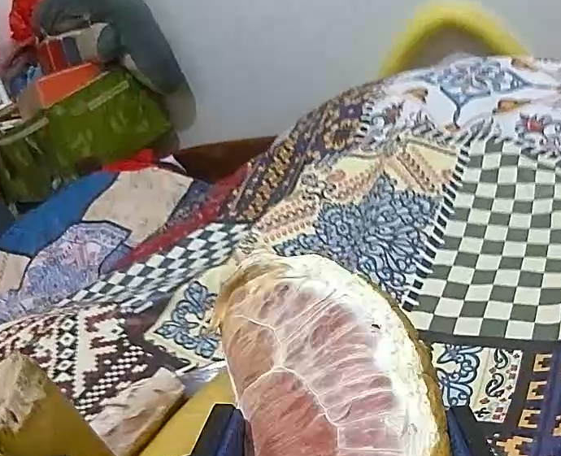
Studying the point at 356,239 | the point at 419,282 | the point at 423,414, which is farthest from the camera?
the point at 356,239

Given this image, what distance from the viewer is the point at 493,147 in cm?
37.5

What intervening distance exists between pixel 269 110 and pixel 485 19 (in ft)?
2.419

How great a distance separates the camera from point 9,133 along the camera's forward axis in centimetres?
150.0

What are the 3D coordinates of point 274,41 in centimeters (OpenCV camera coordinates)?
(-2.8, -56.1, 144.4)

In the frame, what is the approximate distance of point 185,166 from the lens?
100.2 cm

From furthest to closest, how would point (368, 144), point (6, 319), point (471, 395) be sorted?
point (6, 319)
point (368, 144)
point (471, 395)

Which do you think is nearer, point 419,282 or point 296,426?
point 296,426

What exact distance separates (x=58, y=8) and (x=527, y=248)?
1695 millimetres

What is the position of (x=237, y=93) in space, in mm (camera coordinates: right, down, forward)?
(-148, -443, 1617)

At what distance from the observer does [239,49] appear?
1508 mm

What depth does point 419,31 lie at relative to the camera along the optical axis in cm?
121.4

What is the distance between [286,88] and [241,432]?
1.495 meters

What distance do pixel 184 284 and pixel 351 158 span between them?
183mm

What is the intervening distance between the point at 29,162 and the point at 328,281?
5.426 ft

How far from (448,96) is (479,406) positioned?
31.2 cm

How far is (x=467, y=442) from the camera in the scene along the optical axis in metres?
0.091

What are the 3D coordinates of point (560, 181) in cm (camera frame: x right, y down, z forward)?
(20.2, -3.9, 32.6)

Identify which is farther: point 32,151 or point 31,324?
point 32,151

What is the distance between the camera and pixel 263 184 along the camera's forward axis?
0.528 meters

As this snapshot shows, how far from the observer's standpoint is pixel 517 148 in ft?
1.197

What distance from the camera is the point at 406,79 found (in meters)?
0.509

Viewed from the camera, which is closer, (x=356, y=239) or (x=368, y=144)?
(x=356, y=239)
